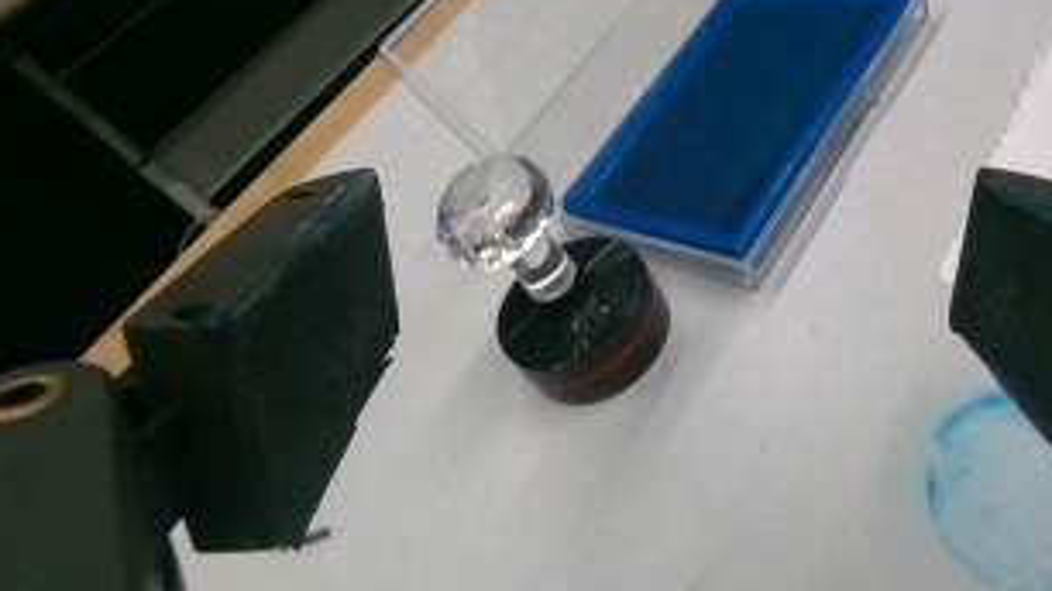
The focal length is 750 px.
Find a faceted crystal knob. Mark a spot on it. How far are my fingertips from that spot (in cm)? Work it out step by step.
Where the fingertips would meet: at (670, 230), depth ≈ 10.8 cm
Faceted crystal knob: at (496, 204), depth ≈ 19.9 cm
Ahead = object depth − fingertip depth = 19.9 − 10.8 = 9.1 cm
Right of the fingertips ≈ -4.2 cm
Down from the fingertips ≈ -1.1 cm
Straight-line distance = √(ahead² + right² + down²) = √(9.1² + (-4.2)² + (-1.1)²) = 10.1 cm
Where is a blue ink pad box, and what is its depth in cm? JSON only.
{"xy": [699, 183], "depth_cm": 25.7}
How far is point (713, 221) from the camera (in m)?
0.24
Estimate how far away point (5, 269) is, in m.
1.40
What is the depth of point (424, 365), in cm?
27.9
